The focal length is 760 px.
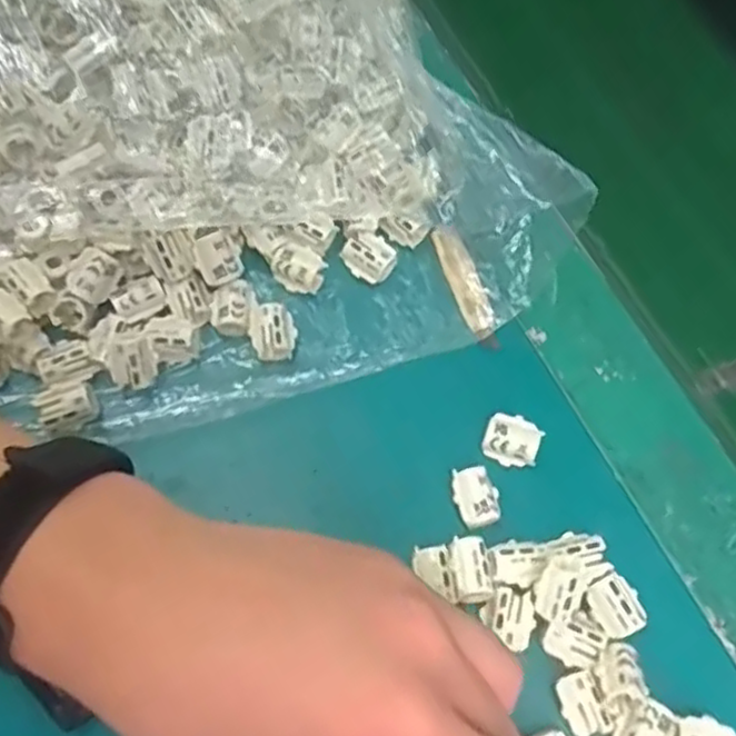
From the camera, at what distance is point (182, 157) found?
0.318m

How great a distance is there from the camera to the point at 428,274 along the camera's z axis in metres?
0.344

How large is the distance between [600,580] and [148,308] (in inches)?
8.37

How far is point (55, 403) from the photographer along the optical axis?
0.303m

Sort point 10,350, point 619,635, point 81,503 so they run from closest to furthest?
point 81,503, point 619,635, point 10,350

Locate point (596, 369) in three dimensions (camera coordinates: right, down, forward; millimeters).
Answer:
(100, 1, 333)

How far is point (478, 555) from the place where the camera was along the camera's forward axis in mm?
288

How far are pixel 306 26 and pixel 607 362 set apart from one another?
19.6cm

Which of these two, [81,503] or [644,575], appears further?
[644,575]

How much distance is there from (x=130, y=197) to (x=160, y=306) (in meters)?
0.046

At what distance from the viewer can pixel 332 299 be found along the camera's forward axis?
338 millimetres

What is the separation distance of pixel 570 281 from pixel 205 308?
16.4 cm

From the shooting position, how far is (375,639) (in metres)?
0.199

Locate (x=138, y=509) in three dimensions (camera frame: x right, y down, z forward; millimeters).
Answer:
(-70, 43, 233)

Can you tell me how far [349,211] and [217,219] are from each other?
0.191ft

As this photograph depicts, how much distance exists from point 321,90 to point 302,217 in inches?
2.23

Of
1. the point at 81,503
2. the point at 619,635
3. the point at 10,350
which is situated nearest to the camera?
the point at 81,503

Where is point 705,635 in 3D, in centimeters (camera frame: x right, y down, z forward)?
(12.9, 10.3, 29.2)

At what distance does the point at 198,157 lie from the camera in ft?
1.049

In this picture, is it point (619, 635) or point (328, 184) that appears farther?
point (328, 184)

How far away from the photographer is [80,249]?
0.313 meters

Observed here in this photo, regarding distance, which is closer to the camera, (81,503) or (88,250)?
(81,503)

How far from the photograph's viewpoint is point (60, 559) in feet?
0.690
